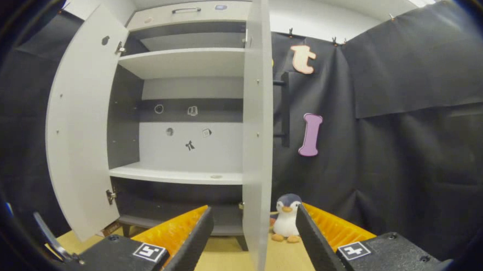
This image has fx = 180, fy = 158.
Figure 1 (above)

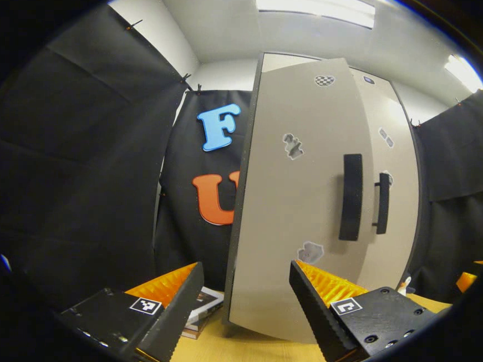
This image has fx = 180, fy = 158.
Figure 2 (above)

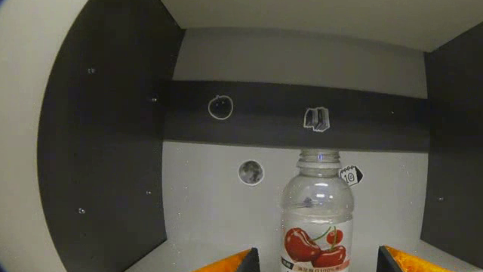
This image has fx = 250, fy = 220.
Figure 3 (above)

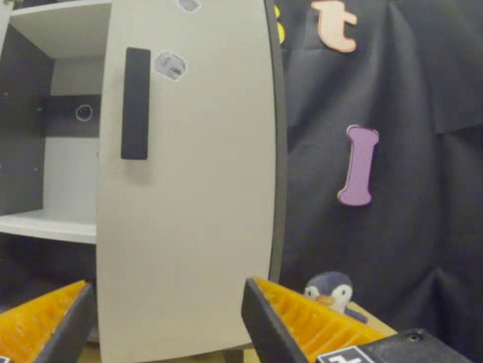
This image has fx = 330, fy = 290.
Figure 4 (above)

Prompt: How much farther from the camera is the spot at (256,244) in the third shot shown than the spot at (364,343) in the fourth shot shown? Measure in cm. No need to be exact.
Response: 27 centimeters

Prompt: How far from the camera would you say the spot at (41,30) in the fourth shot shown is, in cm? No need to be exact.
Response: 47 centimeters

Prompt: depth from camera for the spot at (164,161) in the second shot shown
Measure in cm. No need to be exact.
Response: 86 centimeters

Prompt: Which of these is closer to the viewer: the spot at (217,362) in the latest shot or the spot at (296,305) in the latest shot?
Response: the spot at (296,305) in the latest shot

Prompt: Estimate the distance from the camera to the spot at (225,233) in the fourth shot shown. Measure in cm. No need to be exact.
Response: 44 centimeters

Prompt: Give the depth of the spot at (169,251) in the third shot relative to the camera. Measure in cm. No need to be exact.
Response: 36 centimeters

